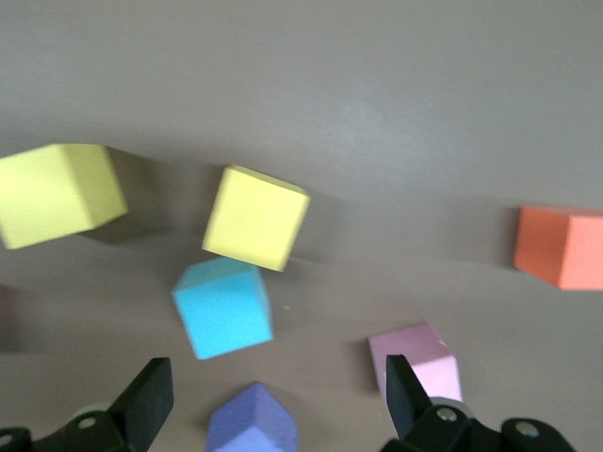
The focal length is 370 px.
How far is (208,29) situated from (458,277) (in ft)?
1.01

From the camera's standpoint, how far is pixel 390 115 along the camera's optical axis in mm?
311

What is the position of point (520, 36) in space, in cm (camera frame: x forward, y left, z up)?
(30.5, -18.3, 16.2)

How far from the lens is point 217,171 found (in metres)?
0.31

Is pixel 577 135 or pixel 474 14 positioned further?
pixel 577 135

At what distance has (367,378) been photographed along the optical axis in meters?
0.36

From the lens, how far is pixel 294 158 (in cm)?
31.2

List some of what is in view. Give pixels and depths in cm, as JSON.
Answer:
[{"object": "cyan block", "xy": [223, 307], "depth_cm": 27.1}, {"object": "purple block", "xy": [252, 424], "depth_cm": 30.5}]

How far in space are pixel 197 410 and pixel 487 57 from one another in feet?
1.37

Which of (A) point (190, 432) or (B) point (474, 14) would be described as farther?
(A) point (190, 432)

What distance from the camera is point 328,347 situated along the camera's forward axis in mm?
351

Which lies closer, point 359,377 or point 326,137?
point 326,137

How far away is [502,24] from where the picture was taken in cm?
30.2

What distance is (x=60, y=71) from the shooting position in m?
0.29

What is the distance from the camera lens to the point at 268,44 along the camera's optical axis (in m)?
0.29

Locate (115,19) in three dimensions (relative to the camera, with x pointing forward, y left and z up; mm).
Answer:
(281, 146, 162)

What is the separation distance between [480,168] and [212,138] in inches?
9.33

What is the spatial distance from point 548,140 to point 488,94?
72 millimetres
